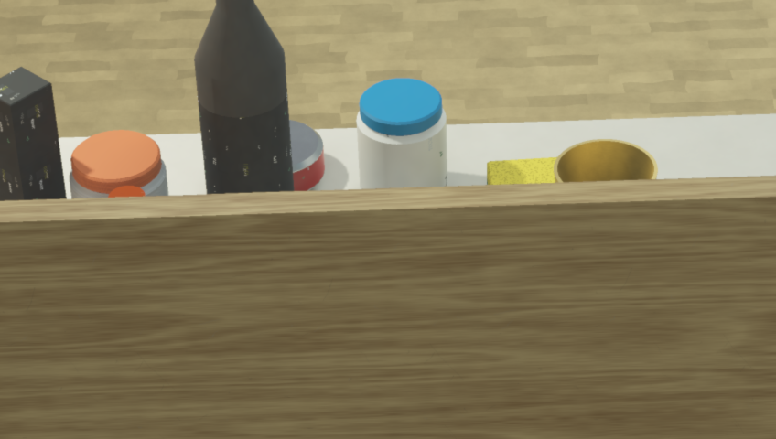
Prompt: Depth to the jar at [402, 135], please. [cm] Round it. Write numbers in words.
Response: Two hundred thirty centimetres.

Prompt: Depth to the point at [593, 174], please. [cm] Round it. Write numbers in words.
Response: Two hundred twenty-seven centimetres.

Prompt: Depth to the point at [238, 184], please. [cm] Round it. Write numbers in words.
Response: Two hundred twenty-six centimetres.

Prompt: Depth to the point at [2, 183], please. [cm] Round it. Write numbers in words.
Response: Two hundred twenty-four centimetres.

